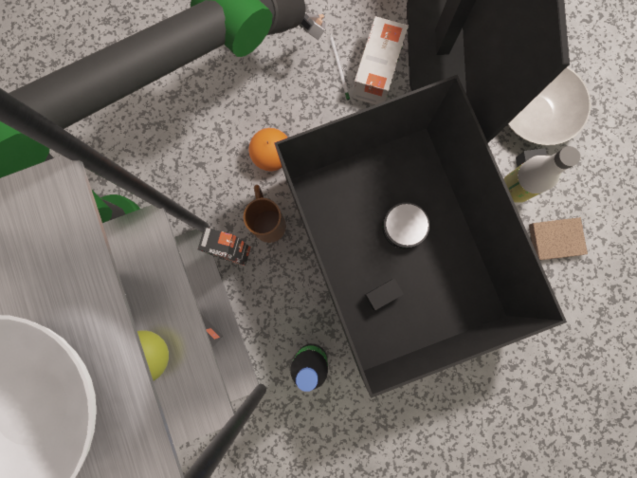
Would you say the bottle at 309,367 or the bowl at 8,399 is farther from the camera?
That's the bottle.
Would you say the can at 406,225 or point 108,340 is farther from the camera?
That's the can at 406,225.
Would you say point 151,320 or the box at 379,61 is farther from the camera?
That's the box at 379,61.
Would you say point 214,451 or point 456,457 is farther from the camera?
That's point 456,457.
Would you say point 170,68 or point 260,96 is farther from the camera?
That's point 260,96.
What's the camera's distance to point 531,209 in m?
About 0.926 meters.
